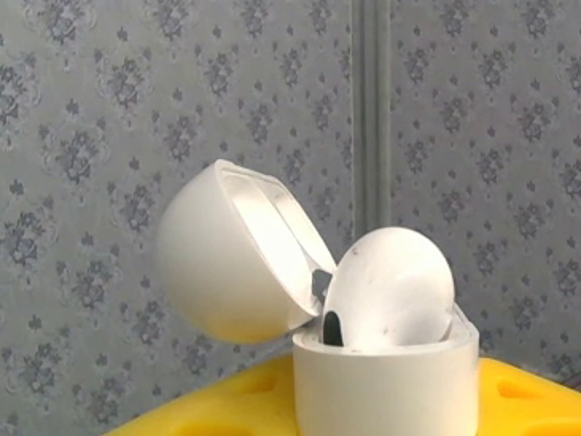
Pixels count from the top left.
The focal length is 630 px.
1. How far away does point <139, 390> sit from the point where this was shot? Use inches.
28.4 in
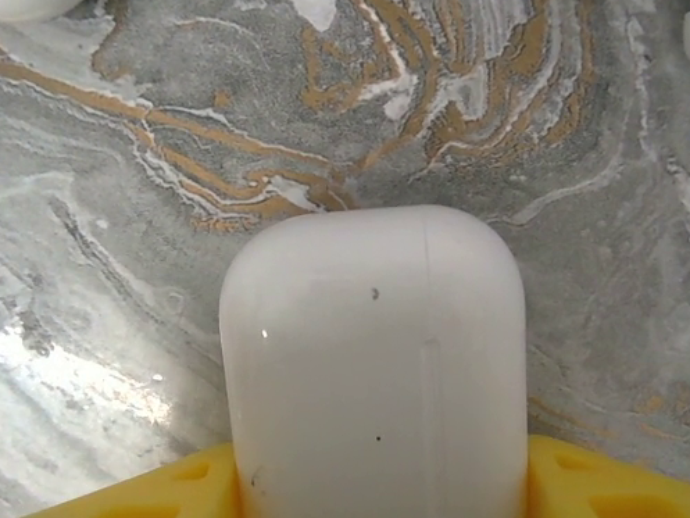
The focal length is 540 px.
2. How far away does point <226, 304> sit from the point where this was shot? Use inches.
3.1 in
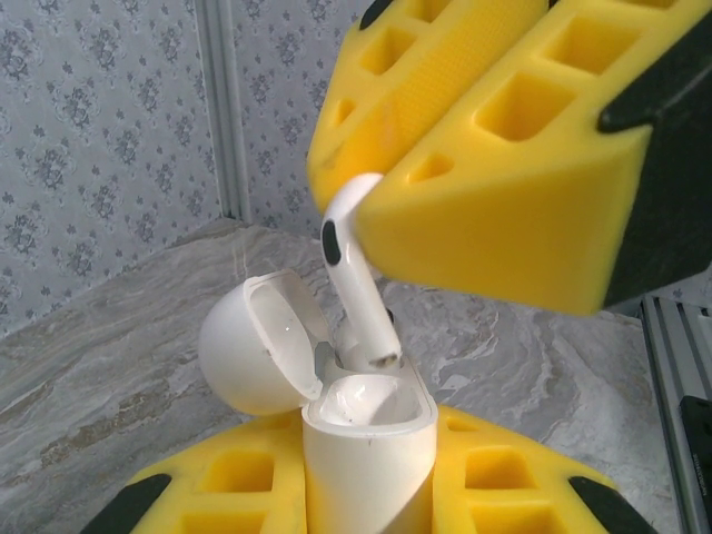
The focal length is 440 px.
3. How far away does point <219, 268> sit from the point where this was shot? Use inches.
26.4 in
